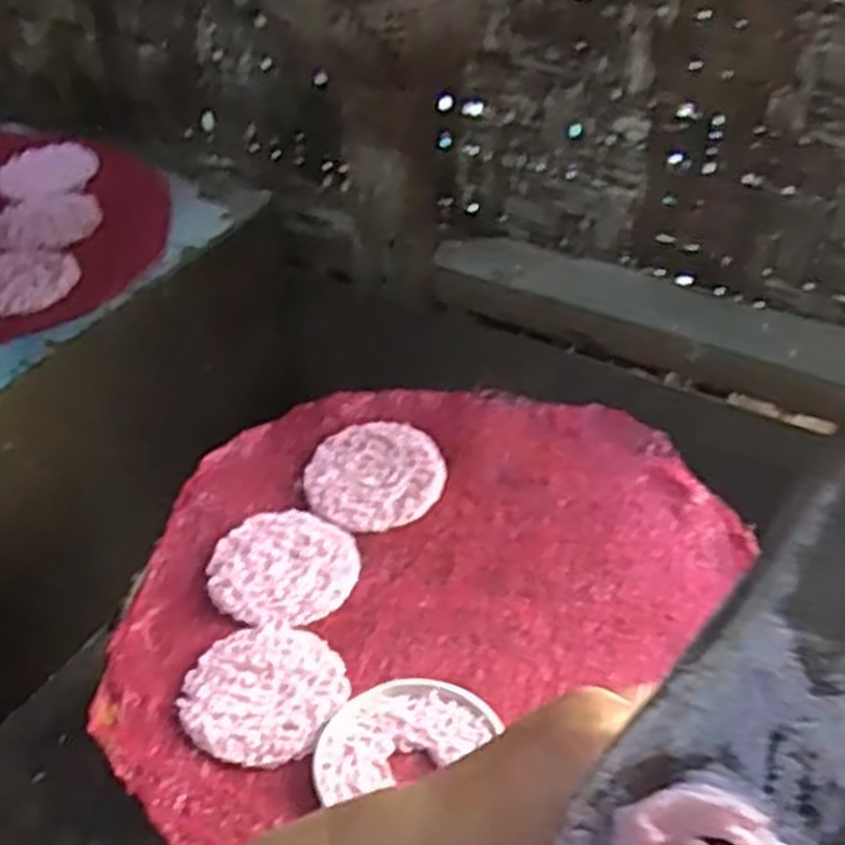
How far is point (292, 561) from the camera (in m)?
0.543
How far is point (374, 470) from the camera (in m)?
0.589
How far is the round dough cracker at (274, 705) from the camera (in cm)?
48.6
